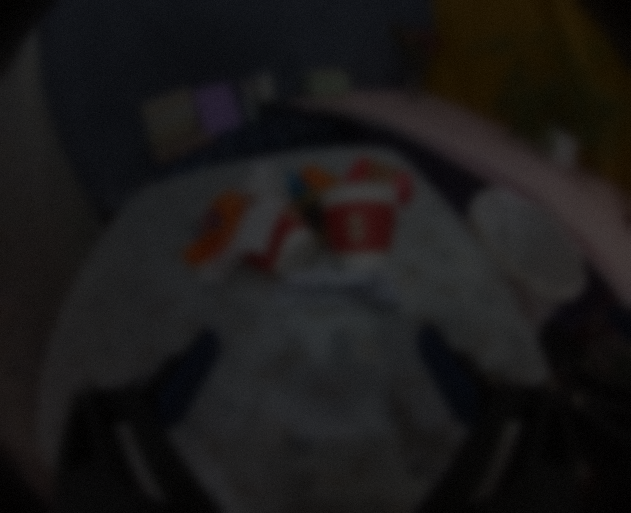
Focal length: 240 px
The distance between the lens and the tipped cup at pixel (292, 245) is 8.8in.
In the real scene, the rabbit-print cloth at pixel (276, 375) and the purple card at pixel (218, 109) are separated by 36.9in, point to point.
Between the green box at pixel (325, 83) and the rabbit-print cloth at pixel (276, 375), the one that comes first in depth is the rabbit-print cloth.
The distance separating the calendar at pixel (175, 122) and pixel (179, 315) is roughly 31.8in.
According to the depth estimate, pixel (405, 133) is 20.1in from the camera.
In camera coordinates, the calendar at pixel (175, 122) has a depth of 26.8in.
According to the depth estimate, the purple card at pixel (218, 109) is 29.6in from the camera.
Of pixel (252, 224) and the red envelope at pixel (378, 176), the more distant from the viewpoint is the red envelope at pixel (378, 176).
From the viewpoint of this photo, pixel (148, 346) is 7.6in away.
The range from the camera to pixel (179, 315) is 8.7in.
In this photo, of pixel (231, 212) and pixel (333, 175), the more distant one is pixel (333, 175).
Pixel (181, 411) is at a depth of 2.5in.
